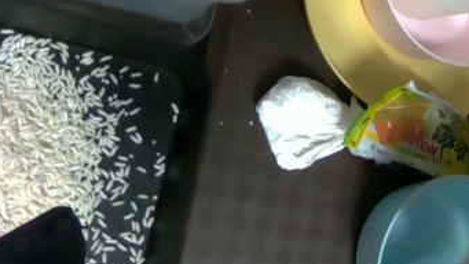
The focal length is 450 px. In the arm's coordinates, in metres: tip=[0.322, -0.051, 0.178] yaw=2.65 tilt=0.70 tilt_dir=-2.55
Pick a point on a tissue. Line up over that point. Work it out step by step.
Tissue: at (303, 121)
Spot straight below the gripper: (164, 170)
Gap right in the picture ≈ 0.076 m
Gap up in the picture ≈ 0.029 m
Picture right, in the arm's axes = (cos(yaw), sin(yaw)) = (cos(2.65), sin(2.65)) = (-0.882, 0.472)
Picture up, in the arm's axes = (-sin(yaw), cos(yaw)) = (-0.472, -0.882)
Move = gap right × picture right + gap up × picture up = 0.076 × (-0.882, 0.472) + 0.029 × (-0.472, -0.882) = (-0.081, 0.010) m
Goal = tip + move = (0.322, -0.051) + (-0.081, 0.010) = (0.241, -0.041) m
Length of the move = √((-0.081)² + 0.010²) = 0.082 m
Already lined up (within 0.02 m)? 0.082 ≥ 0.02, so no
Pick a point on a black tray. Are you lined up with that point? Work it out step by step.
Black tray: at (157, 153)
Spot straight below the gripper: (164, 170)
Gap right in the picture ≈ -0.004 m
Gap up in the picture ≈ 0.010 m
Picture right, in the arm's axes = (cos(yaw), sin(yaw)) = (cos(2.65), sin(2.65)) = (-0.882, 0.472)
Picture up, in the arm's axes = (-sin(yaw), cos(yaw)) = (-0.472, -0.882)
Move = gap right × picture right + gap up × picture up = -0.004 × (-0.882, 0.472) + 0.010 × (-0.472, -0.882) = (-0.001, -0.011) m
Goal = tip + move = (0.322, -0.051) + (-0.001, -0.011) = (0.321, -0.062) m
Length of the move = √((-0.001)² + (-0.011)²) = 0.011 m
Lined up (within 0.02 m)? 0.011 < 0.02, so yes
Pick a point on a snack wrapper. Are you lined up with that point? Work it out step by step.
Snack wrapper: at (422, 132)
Spot straight below the gripper: (164, 170)
Gap right in the picture ≈ 0.156 m
Gap up in the picture ≈ 0.024 m
Picture right, in the arm's axes = (cos(yaw), sin(yaw)) = (cos(2.65), sin(2.65)) = (-0.882, 0.472)
Picture up, in the arm's axes = (-sin(yaw), cos(yaw)) = (-0.472, -0.882)
Move = gap right × picture right + gap up × picture up = 0.156 × (-0.882, 0.472) + 0.024 × (-0.472, -0.882) = (-0.149, 0.052) m
Goal = tip + move = (0.322, -0.051) + (-0.149, 0.052) = (0.173, 0.001) m
Length of the move = √((-0.149)² + 0.052²) = 0.158 m
Lined up (within 0.02 m)? 0.158 ≥ 0.02, so no
